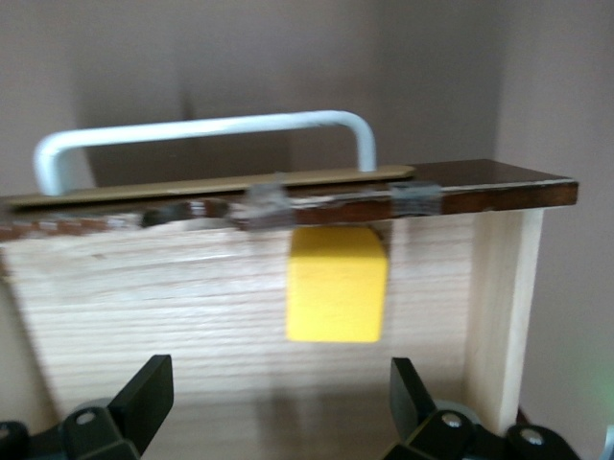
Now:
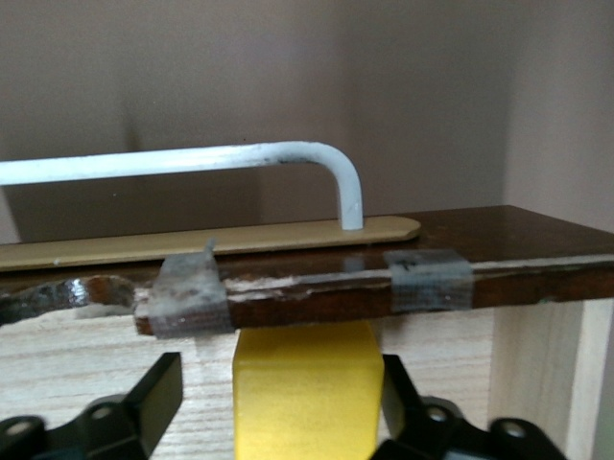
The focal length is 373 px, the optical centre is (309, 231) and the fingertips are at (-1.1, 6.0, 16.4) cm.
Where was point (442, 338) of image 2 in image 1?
[433, 259]
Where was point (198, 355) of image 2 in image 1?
[252, 269]
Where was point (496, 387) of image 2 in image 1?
[473, 296]
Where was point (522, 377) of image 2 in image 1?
[488, 283]
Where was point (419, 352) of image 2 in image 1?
[416, 269]
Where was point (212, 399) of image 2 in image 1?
[263, 303]
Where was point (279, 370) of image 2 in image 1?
[319, 263]
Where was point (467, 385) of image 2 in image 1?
[452, 296]
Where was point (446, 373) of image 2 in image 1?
[436, 286]
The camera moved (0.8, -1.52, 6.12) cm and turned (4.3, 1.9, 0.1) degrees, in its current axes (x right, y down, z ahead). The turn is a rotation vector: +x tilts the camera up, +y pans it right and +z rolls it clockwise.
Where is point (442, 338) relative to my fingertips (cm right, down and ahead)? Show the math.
Same point in image 1: (433, 259)
Lens distortion: small
With the camera's turn undone = (433, 259) rotated by (-4.3, -1.9, -0.1) degrees = (420, 287)
Disparity in y = 287 - 338 = -51 px
Pixels from centre = 287 - 231 = 56 px
Depth = (focal length * move down - pixels from centre * move ahead) / disparity = (373 * (-1.52) - 56 * 6.12) / (-51) = (-566.96 - 342.72) / (-51) = -909.68 / (-51) = 17.8 cm
Right of the camera = (x - centre x) * depth / focal length = (442 - 309) * 17.8 / 373 = 6.3 cm
Down from the camera = (y - centre y) * depth / focal length = (338 - 231) * 17.8 / 373 = 5.1 cm
From the fingertips = (right, down, depth) - fingertips = (6.3, 5.1, 17.8) - (-1.1, 6.0, 16.4) = (7.4, -0.9, 1.4) cm
If I closed now, would that point be between the fingertips? no
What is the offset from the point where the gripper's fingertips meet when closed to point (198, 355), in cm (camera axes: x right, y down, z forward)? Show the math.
Same point in image 1: (252, 269)
Lens distortion: small
With the camera's turn undone = (252, 269) rotated by (-4.3, -1.9, -0.1) degrees = (239, 298)
Disparity in y = 298 - 355 = -57 px
Pixels from centre = 298 - 231 = 67 px
Depth = (focal length * move down - pixels from centre * move ahead) / disparity = (373 * (-1.52) - 67 * 6.12) / (-57) = (-566.96 - 410.04) / (-57) = -977 / (-57) = 17.1 cm
Right of the camera = (x - centre x) * depth / focal length = (198 - 309) * 17.1 / 373 = -5.1 cm
Down from the camera = (y - centre y) * depth / focal length = (355 - 231) * 17.1 / 373 = 5.7 cm
From the fingertips = (right, down, depth) - fingertips = (-5.1, 5.7, 17.1) - (-1.1, 6.0, 16.4) = (-4.0, -0.3, 0.7) cm
If I closed now, would that point be between the fingertips? maybe
